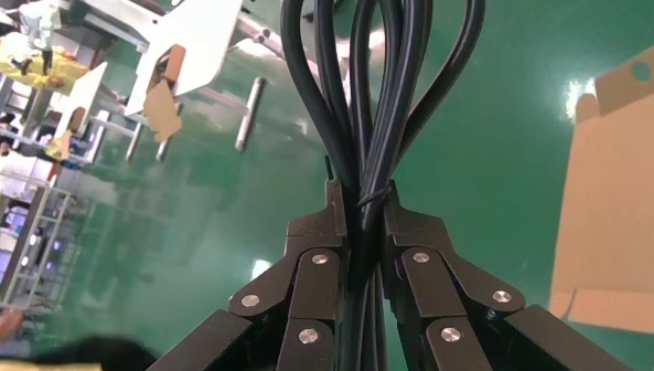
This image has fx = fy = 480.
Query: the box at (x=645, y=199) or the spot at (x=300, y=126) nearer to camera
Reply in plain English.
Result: Of the box at (x=645, y=199) and the spot at (x=300, y=126), nearest the camera position is the box at (x=645, y=199).
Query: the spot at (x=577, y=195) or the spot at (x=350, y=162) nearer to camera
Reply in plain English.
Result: Of the spot at (x=577, y=195) and the spot at (x=350, y=162), nearest the camera position is the spot at (x=350, y=162).
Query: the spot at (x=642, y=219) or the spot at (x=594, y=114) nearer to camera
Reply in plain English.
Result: Of the spot at (x=642, y=219) and the spot at (x=594, y=114), nearest the camera position is the spot at (x=642, y=219).
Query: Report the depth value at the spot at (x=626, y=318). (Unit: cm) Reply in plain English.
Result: The camera depth at the spot at (x=626, y=318) is 47.8cm.
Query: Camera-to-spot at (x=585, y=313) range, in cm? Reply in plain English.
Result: The spot at (x=585, y=313) has a depth from the camera of 53.3cm.
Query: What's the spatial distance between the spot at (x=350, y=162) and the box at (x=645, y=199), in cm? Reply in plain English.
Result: The distance separating the spot at (x=350, y=162) and the box at (x=645, y=199) is roughly 48.2cm.
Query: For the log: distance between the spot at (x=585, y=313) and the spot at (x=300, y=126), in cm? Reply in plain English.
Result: The distance of the spot at (x=585, y=313) from the spot at (x=300, y=126) is about 220.6cm.
